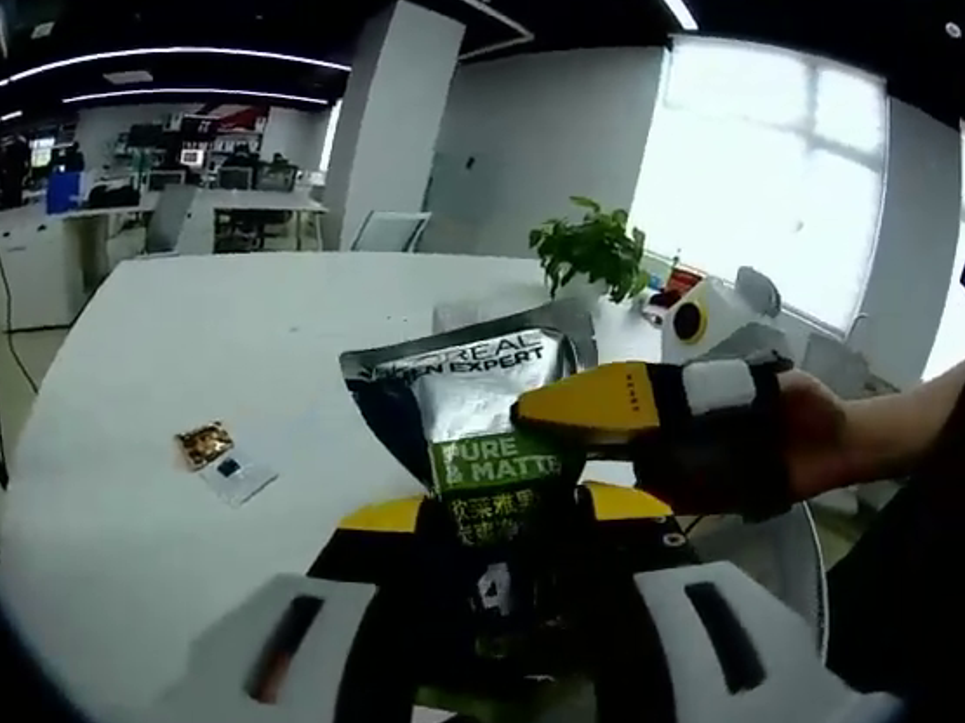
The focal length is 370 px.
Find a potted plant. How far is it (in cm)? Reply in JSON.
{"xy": [593, 247], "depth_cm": 103.7}
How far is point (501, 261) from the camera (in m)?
1.59
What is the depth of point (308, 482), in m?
0.31
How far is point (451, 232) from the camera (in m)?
3.77
